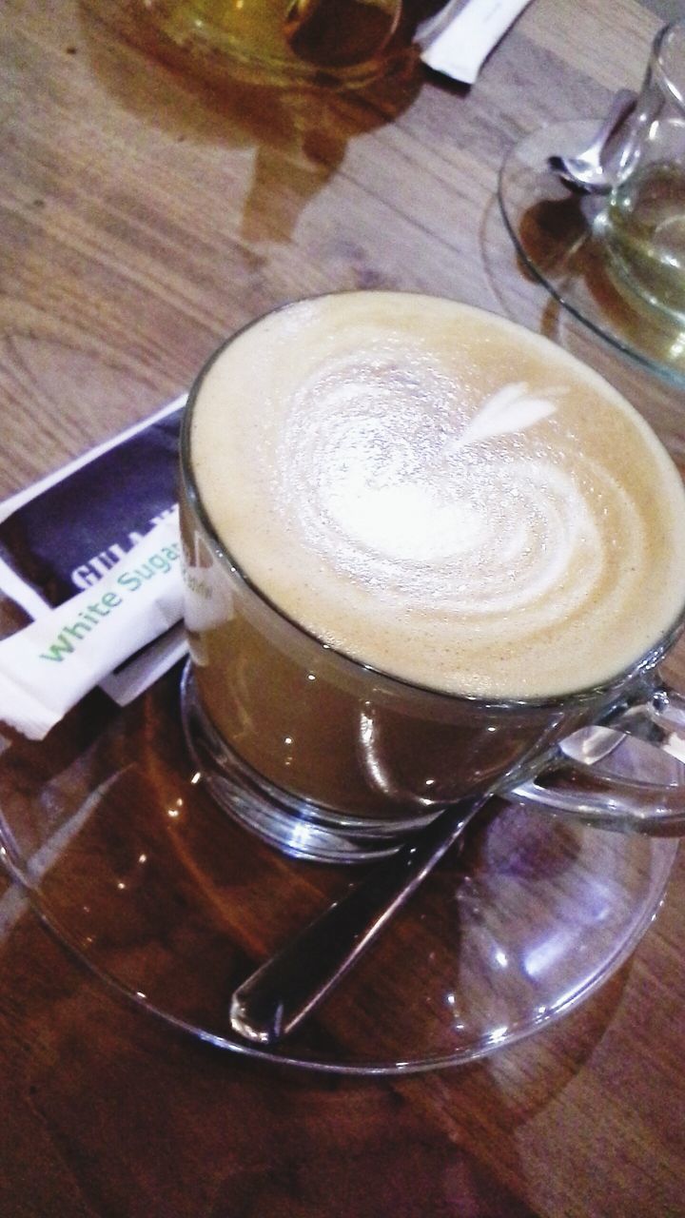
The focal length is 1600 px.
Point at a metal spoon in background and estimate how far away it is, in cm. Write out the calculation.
Pixel: (597, 151)
Edges: (572, 189), (632, 90)
Size in pixels = √((632 − 572)² + (189 − 90)²) = 116 px
Actual size ≈ 3.6 cm
Distance from the camera = focal length × actual size ÷ size in pixels = 1600 × 3.6 ÷ 116 = 49.7 cm
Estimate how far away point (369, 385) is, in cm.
33.2
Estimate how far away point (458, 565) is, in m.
0.31
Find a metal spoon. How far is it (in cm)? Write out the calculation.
Pixel: (364, 916)
Edges: (233, 1030), (595, 726)
Size in pixels = √((595 − 233)² + (1030 − 726)²) = 473 px
Actual size ≈ 9.3 cm
Distance from the camera = focal length × actual size ÷ size in pixels = 1600 × 9.3 ÷ 473 = 31.5 cm
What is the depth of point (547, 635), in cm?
30.4
